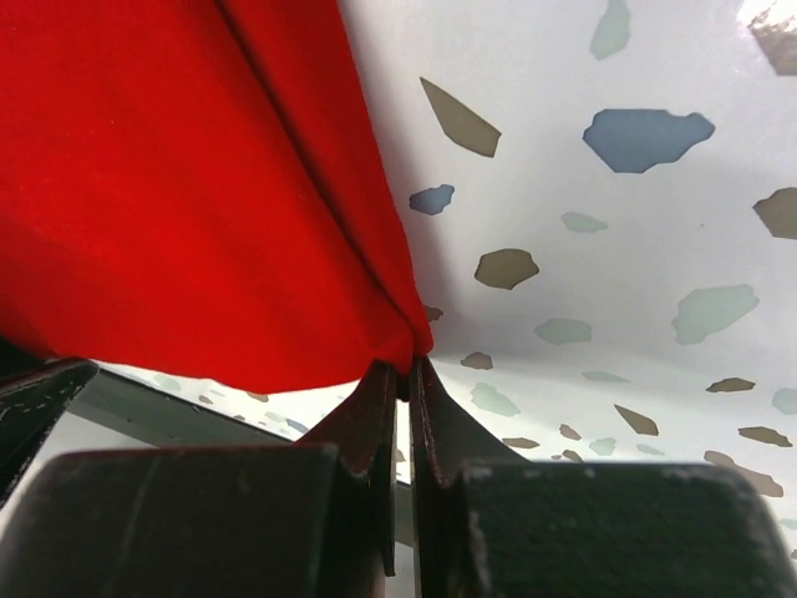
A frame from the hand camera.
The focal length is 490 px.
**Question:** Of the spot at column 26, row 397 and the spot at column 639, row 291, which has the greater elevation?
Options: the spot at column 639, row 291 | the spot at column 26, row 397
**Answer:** the spot at column 26, row 397

